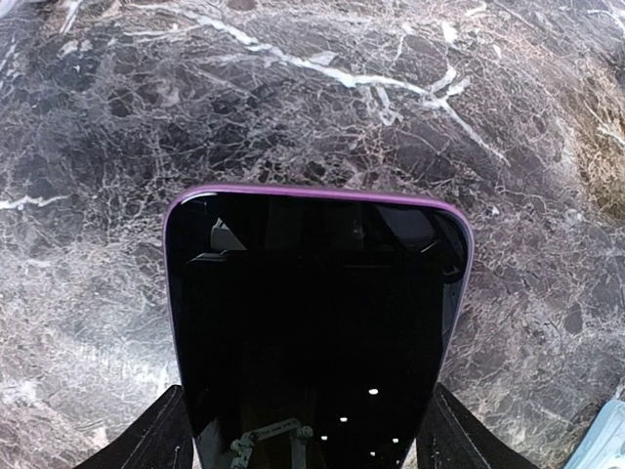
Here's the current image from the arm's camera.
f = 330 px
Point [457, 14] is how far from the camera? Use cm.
That's 15.0cm.
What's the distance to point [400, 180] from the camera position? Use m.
Roughly 0.140m from the viewpoint.
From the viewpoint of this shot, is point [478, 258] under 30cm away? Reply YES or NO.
YES
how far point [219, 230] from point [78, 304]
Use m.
Close to 0.111m.
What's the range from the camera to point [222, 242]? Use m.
It's about 0.078m away.
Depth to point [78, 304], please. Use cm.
Depth: 13.4cm.
